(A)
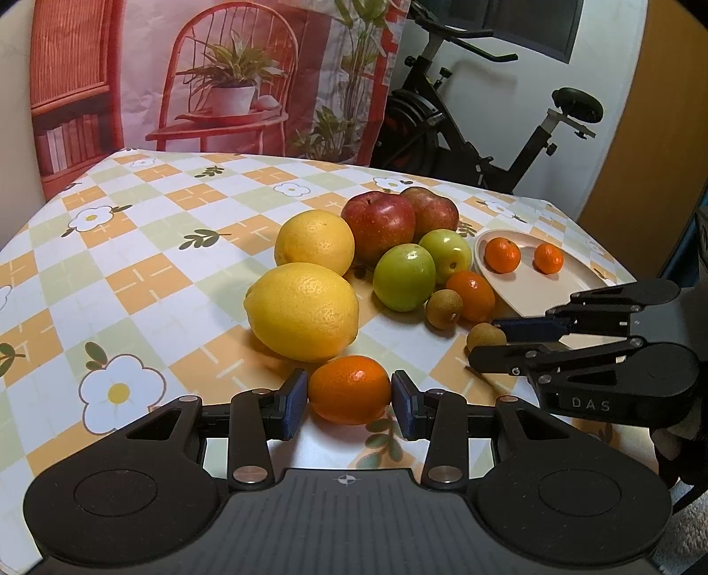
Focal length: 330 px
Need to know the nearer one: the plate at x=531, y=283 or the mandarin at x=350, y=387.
The mandarin.

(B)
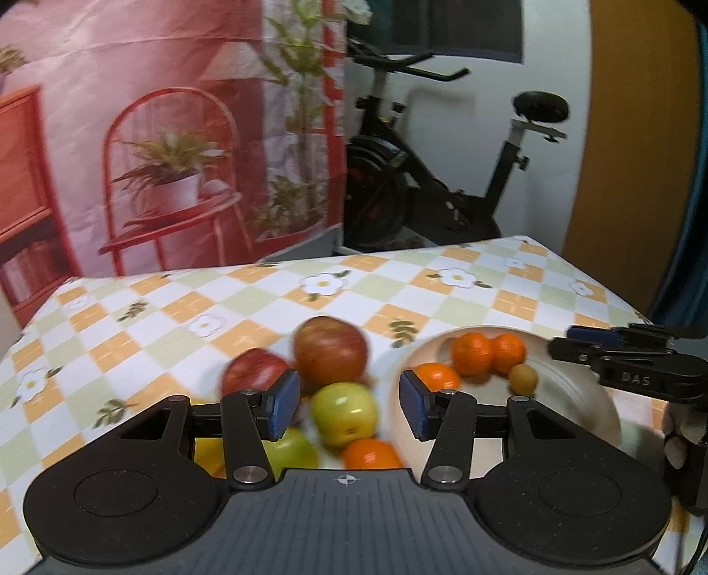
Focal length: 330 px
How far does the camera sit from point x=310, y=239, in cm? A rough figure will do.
128 cm.

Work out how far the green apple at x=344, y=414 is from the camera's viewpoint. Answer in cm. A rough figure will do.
21 cm.

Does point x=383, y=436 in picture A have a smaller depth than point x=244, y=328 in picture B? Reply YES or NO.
YES.

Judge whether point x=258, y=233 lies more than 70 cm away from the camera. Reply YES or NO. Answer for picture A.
NO.

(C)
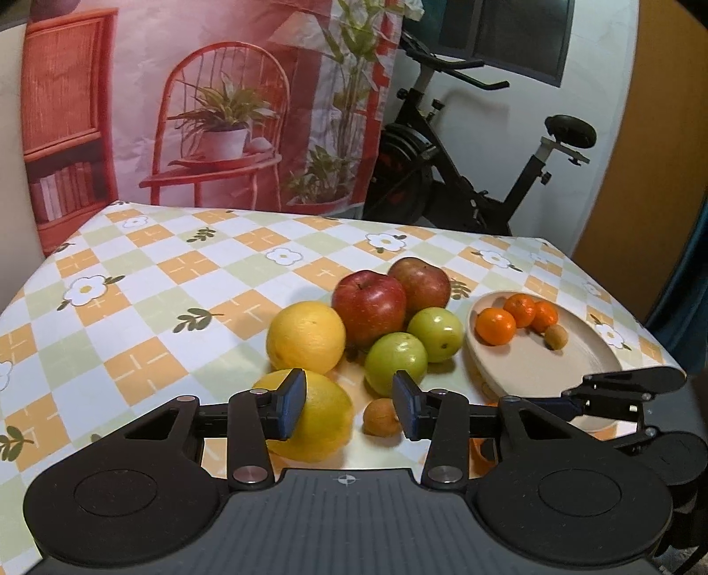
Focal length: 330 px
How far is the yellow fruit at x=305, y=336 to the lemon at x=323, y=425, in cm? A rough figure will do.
7 cm.

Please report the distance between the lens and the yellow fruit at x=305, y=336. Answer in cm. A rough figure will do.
22 cm.

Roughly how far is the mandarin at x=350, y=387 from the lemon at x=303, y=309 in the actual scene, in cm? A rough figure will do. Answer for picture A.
5 cm.

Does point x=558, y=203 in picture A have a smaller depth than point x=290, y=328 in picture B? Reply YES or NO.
NO.

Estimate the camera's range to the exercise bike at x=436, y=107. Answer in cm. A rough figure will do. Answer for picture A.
119 cm.

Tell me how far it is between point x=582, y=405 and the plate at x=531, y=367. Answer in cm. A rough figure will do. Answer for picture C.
11 cm.

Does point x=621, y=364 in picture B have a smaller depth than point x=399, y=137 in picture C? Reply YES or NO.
YES.

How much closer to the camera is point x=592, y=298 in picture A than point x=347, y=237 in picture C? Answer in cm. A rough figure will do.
28 cm.

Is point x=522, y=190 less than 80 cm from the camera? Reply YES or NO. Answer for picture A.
NO.

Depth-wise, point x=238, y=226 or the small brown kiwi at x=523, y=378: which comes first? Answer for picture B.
The small brown kiwi at x=523, y=378.

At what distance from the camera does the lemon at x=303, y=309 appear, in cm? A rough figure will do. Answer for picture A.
16 cm.

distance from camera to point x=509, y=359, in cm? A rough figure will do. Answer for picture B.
26 cm.

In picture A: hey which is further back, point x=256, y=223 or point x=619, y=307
Point x=256, y=223.

